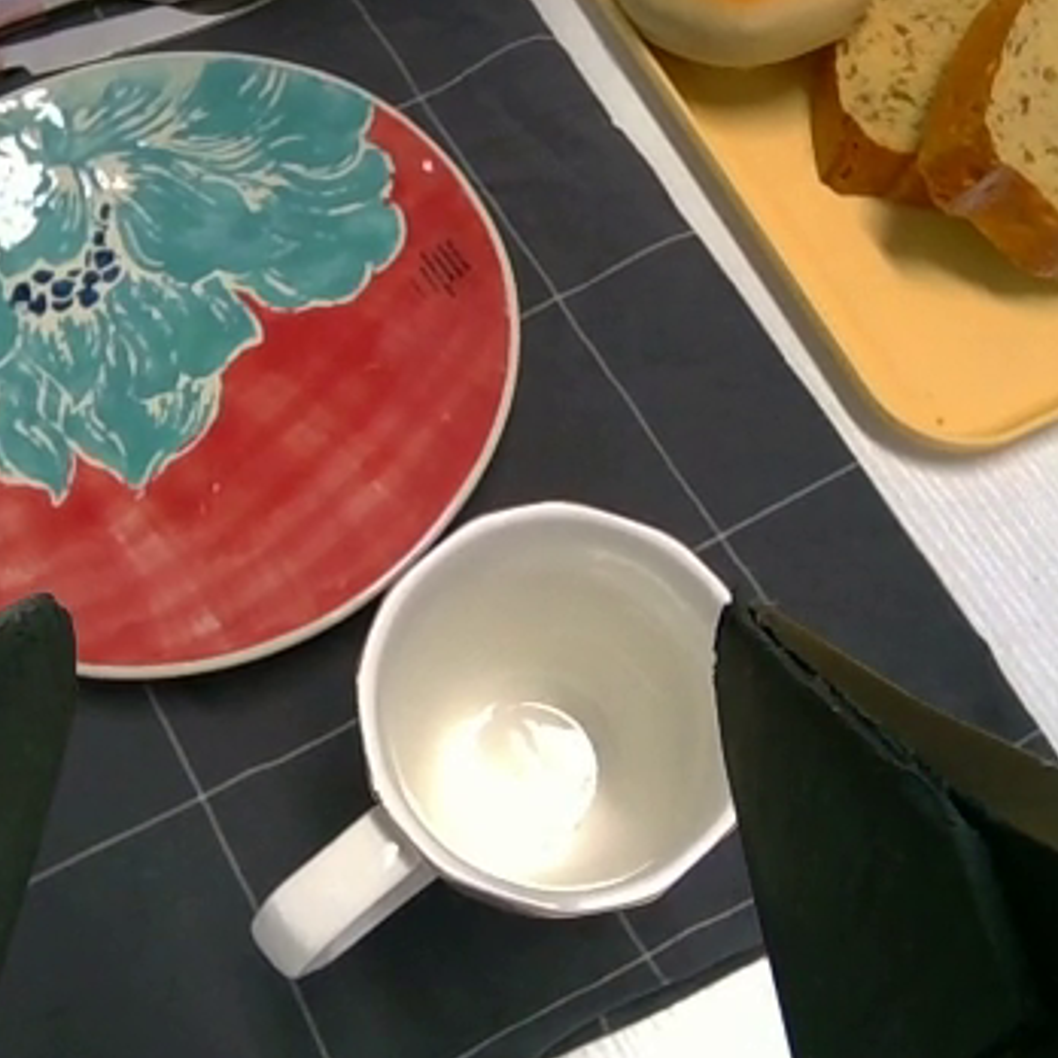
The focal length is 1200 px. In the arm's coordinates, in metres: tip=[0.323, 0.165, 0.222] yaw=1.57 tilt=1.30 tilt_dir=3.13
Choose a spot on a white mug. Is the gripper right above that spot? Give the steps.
White mug: at (551, 722)
Spot straight below the gripper: (401, 771)
Gap right in the picture ≈ 0.040 m
Gap up in the picture ≈ 0.032 m
Picture right, in the arm's axes = (cos(yaw), sin(yaw)) = (cos(1.57), sin(1.57)) = (0.001, 1.000)
Picture up, in the arm's axes = (-sin(yaw), cos(yaw)) = (-1.000, 0.001)
Move = gap right × picture right + gap up × picture up = 0.040 × (0.001, 1.000) + 0.032 × (-1.000, 0.001) = (-0.032, 0.040) m
Goal = tip + move = (0.323, 0.165) + (-0.032, 0.040) = (0.291, 0.205) m
Distance to move = √((-0.032)² + 0.040²) = 0.051 m
Lined up (within 0.02 m)? 0.051 ≥ 0.02, so no
